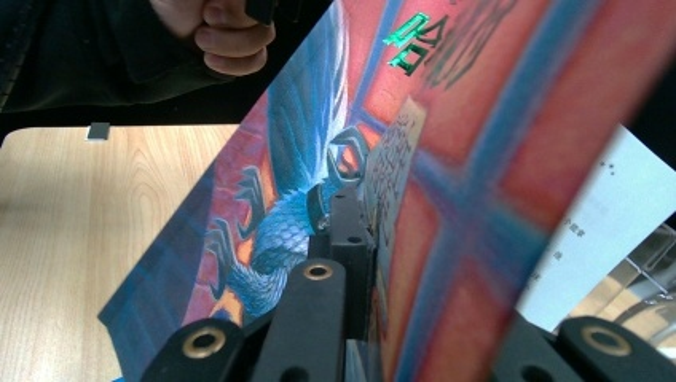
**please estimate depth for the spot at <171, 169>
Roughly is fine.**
41 centimetres

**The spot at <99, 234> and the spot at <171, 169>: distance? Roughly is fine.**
12 centimetres

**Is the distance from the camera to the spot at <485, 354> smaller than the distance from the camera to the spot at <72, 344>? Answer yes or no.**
Yes

